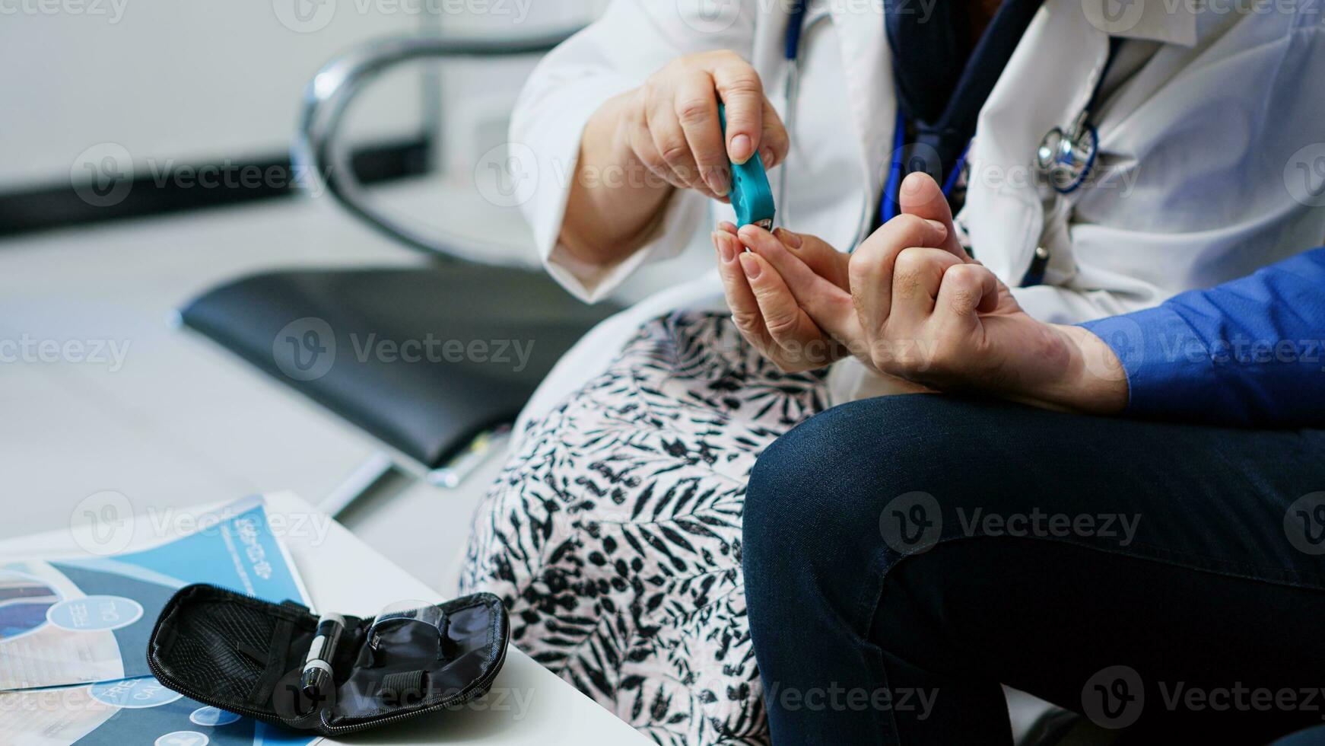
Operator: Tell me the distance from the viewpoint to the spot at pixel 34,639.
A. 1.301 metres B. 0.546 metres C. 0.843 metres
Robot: C. 0.843 metres
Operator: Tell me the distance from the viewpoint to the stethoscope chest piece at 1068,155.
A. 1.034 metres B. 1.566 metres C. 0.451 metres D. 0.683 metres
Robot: A. 1.034 metres
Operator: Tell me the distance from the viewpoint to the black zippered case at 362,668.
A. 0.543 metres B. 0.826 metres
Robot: B. 0.826 metres
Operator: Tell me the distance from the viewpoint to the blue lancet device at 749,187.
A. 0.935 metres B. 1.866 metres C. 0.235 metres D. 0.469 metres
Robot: A. 0.935 metres
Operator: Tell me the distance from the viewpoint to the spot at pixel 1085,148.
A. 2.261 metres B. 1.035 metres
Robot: B. 1.035 metres
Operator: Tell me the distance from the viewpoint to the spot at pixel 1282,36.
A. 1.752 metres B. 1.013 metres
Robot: B. 1.013 metres
